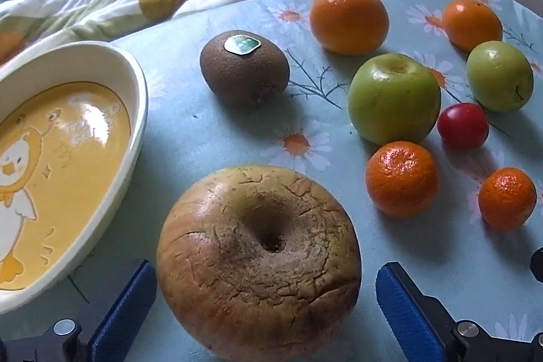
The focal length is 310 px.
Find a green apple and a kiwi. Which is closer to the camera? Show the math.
Green apple: pixel (394, 98), depth ≈ 14.0 cm
Kiwi: pixel (244, 69), depth ≈ 16.7 cm
Depths: 14.0 < 16.7
Closer: green apple
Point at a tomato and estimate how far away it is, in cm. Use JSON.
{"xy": [463, 125], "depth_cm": 15.7}
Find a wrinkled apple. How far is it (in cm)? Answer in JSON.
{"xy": [258, 263], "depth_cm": 8.7}
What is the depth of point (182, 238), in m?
0.089
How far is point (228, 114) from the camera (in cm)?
19.1
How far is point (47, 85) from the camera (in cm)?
20.1
